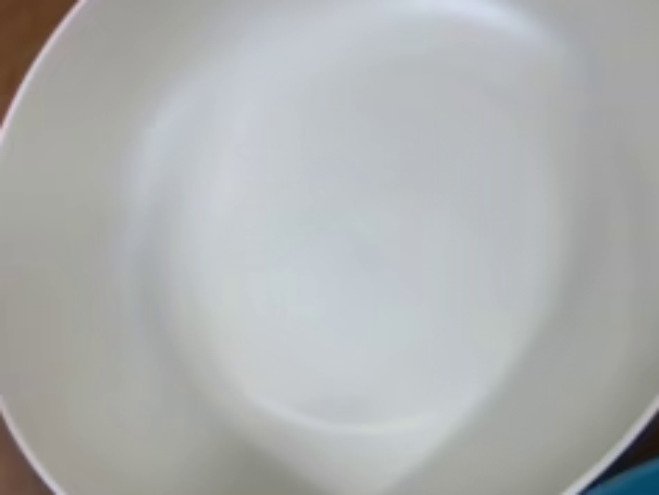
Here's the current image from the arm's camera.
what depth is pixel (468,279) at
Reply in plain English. It's roughly 25 cm from the lens.
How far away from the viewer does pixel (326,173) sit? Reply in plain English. Depth: 28 cm.
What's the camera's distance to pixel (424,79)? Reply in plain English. I'd say 28 cm.
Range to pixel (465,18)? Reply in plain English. Its depth is about 28 cm.
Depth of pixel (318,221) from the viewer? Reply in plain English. Estimated at 28 cm.
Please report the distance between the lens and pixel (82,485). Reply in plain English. Looks like 22 cm.
